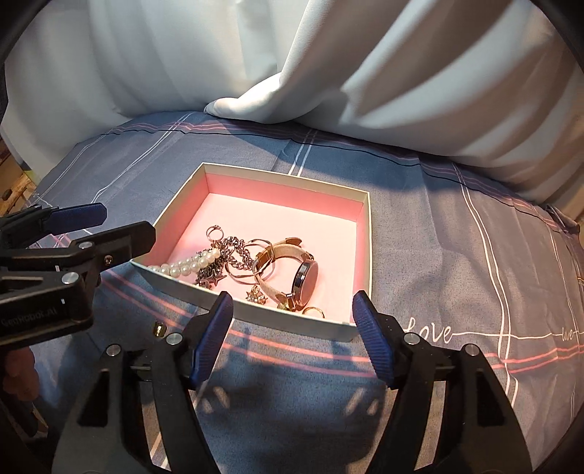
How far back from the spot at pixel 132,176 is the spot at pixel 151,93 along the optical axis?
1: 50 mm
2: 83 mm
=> 2
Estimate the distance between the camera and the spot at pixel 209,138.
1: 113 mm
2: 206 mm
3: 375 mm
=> 3
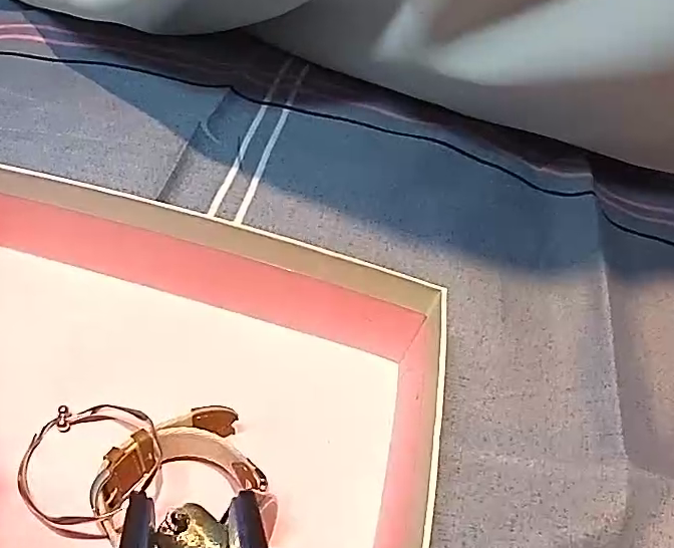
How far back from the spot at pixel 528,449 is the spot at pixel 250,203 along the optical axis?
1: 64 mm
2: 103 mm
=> 1
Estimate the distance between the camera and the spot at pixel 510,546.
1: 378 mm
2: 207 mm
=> 2
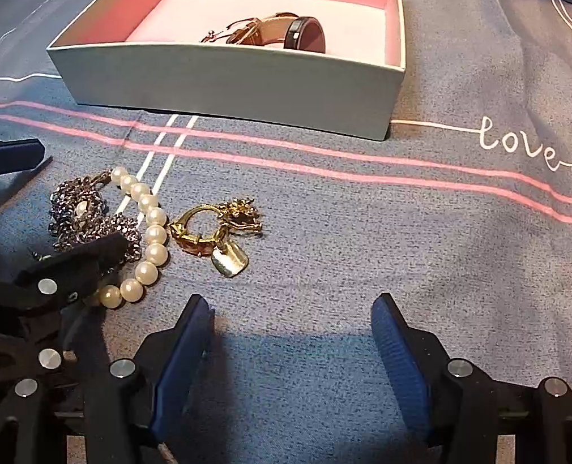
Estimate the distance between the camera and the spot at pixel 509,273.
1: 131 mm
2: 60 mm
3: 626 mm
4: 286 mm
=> 1
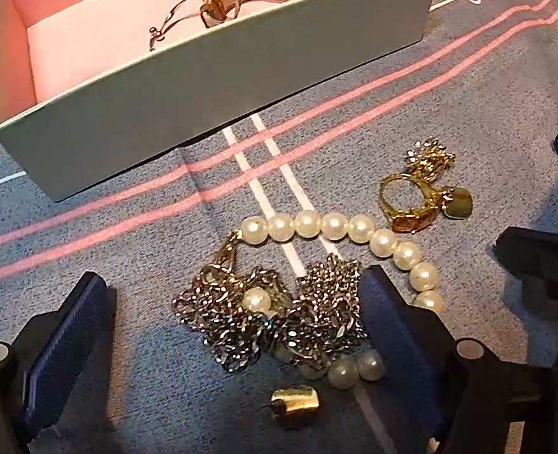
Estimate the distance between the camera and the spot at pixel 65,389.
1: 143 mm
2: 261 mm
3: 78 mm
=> 3
